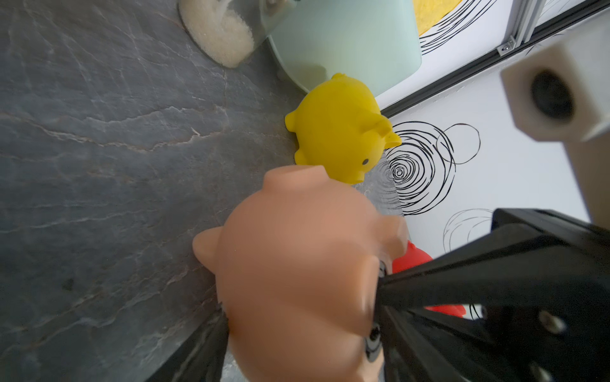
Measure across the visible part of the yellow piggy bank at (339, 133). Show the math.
Physical span ≈ 10.7 cm
Opposite edges: (304, 97), (372, 167)
Apparent span = sqrt((372 - 304)^2 + (167 - 97)^2) = 98 px
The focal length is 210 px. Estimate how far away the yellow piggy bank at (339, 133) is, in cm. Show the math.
Depth = focal length * physical span / apparent span = 210 * 10.7 / 98 = 22.9 cm
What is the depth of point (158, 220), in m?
0.125
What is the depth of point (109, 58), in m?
0.129
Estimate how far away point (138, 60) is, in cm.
14.2
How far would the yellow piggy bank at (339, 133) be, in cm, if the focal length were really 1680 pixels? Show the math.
Depth = focal length * physical span / apparent span = 1680 * 10.7 / 98 = 183.4 cm
